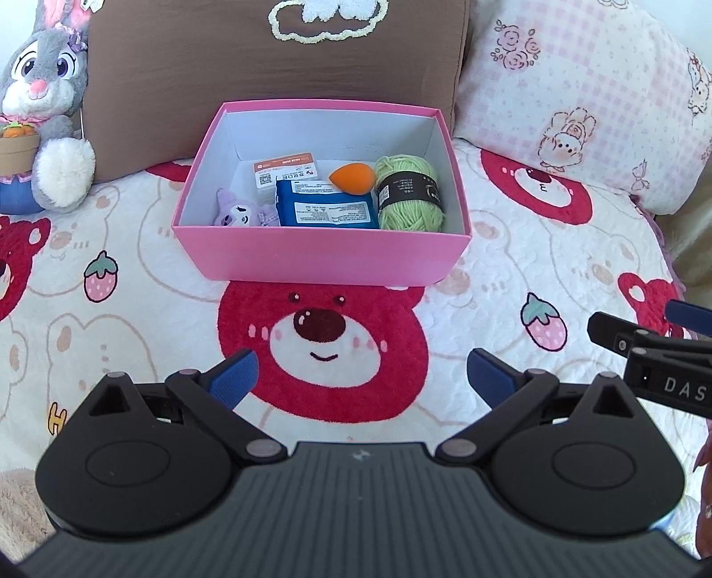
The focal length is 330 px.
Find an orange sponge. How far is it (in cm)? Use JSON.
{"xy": [352, 177], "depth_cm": 38.6}
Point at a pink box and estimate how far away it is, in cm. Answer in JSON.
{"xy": [321, 260], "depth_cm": 33.0}
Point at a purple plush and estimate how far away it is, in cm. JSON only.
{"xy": [236, 214], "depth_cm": 36.9}
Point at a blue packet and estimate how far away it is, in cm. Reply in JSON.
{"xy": [327, 211], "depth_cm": 39.1}
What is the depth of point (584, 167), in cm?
48.8
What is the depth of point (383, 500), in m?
0.047
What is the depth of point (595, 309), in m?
0.382
